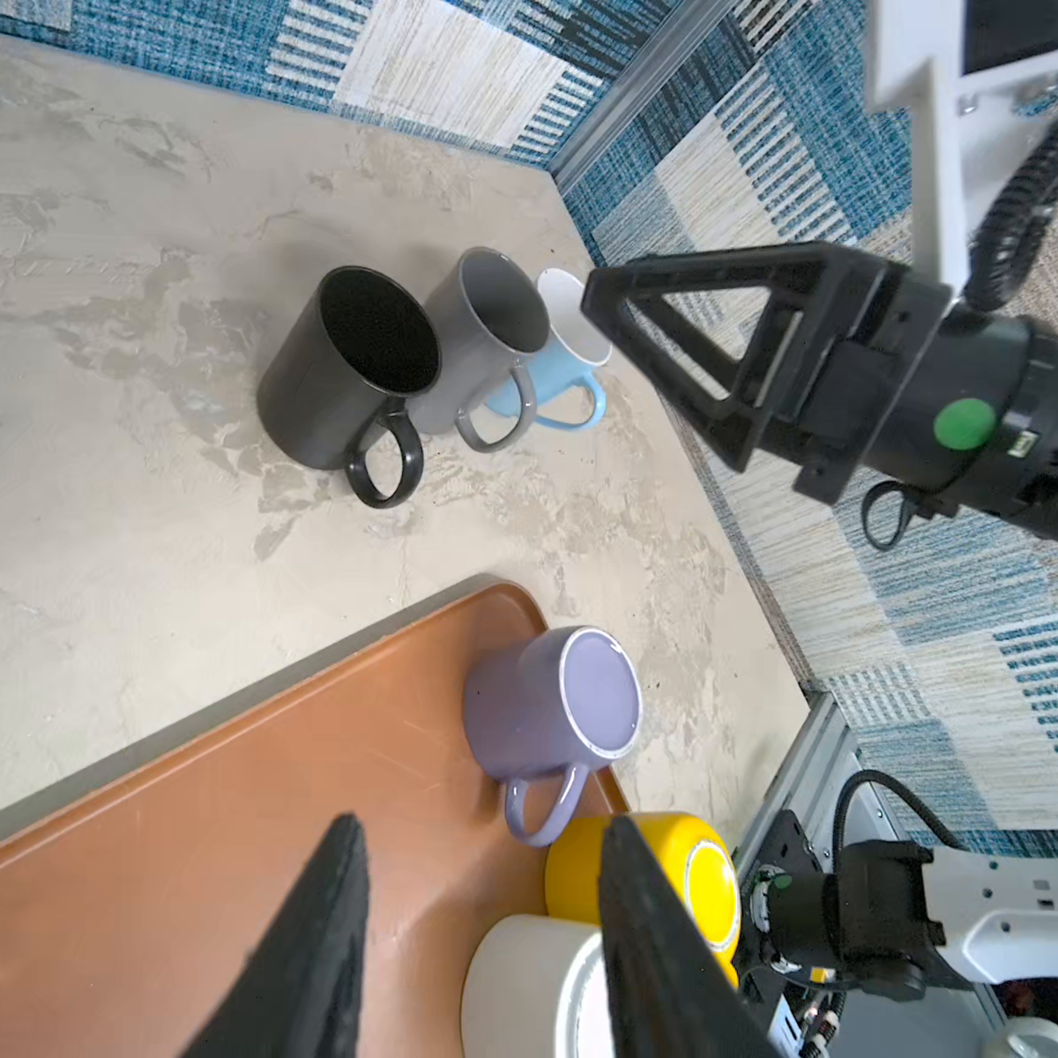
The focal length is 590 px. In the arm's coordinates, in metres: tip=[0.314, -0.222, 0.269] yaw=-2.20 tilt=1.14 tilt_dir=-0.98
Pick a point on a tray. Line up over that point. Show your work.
Tray: at (70, 945)
Where the gripper would land: (160, 889)
Error right in the picture ≈ -0.028 m
Error up in the picture ≈ -0.018 m
Picture right, in the arm's axes = (cos(yaw), sin(yaw)) = (cos(-2.20), sin(-2.20)) = (-0.589, -0.808)
Picture up, in the arm's axes = (-sin(yaw), cos(yaw)) = (0.808, -0.589)
Move = error right · picture right + error up · picture up = -0.028 · (-0.589, -0.808) + (-0.018) · (0.808, -0.589) = (0.002, 0.033) m
Goal = tip + move = (0.314, -0.222) + (0.002, 0.033) = (0.316, -0.189) m
Distance to move = √(0.002² + 0.033²) = 0.033 m
Lined up before moving (within 0.02 m)? 0.033 ≥ 0.02, so no
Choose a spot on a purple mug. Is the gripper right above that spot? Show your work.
Purple mug: at (552, 711)
Where the gripper would land: (160, 889)
Error right in the picture ≈ 0.168 m
Error up in the picture ≈ 0.083 m
Picture right, in the arm's axes = (cos(yaw), sin(yaw)) = (cos(-2.20), sin(-2.20)) = (-0.589, -0.808)
Picture up, in the arm's axes = (-sin(yaw), cos(yaw)) = (0.808, -0.589)
Move = error right · picture right + error up · picture up = 0.168 · (-0.589, -0.808) + 0.083 · (0.808, -0.589) = (-0.032, -0.185) m
Goal = tip + move = (0.314, -0.222) + (-0.032, -0.185) = (0.282, -0.407) m
Distance to move = √((-0.032)² + (-0.185)²) = 0.188 m
Lined up (within 0.02 m)? 0.188 ≥ 0.02, so no
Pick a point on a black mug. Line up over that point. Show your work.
Black mug: at (317, 416)
Where the gripper would land: (160, 889)
Error right in the picture ≈ 0.013 m
Error up in the picture ≈ 0.225 m
Picture right, in the arm's axes = (cos(yaw), sin(yaw)) = (cos(-2.20), sin(-2.20)) = (-0.589, -0.808)
Picture up, in the arm's axes = (-sin(yaw), cos(yaw)) = (0.808, -0.589)
Move = error right · picture right + error up · picture up = 0.013 · (-0.589, -0.808) + 0.225 · (0.808, -0.589) = (0.174, -0.143) m
Goal = tip + move = (0.314, -0.222) + (0.174, -0.143) = (0.488, -0.365) m
Distance to move = √(0.174² + (-0.143)²) = 0.225 m
Lined up before moving (within 0.02 m)? 0.225 ≥ 0.02, so no
